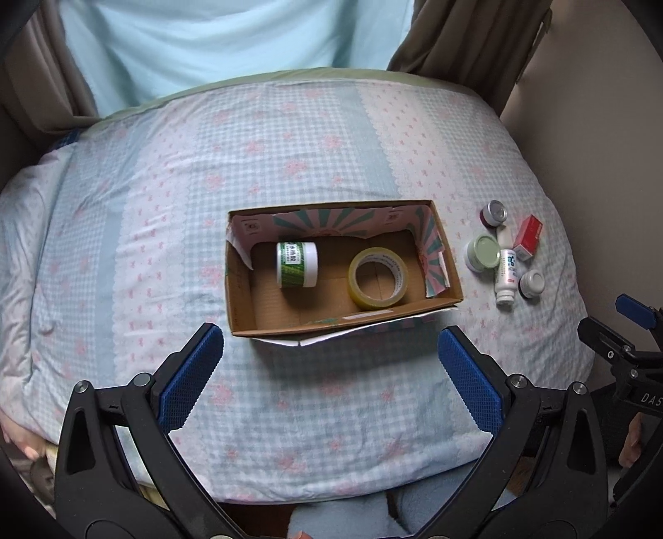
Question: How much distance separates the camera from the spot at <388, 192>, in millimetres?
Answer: about 486 mm

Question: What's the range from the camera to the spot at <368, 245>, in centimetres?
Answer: about 44.0 cm

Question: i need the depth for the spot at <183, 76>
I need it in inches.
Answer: about 26.7 in

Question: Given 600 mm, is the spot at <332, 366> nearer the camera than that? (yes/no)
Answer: yes

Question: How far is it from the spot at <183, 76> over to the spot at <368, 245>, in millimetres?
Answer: about 951 mm

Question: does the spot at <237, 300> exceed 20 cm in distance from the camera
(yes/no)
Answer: yes

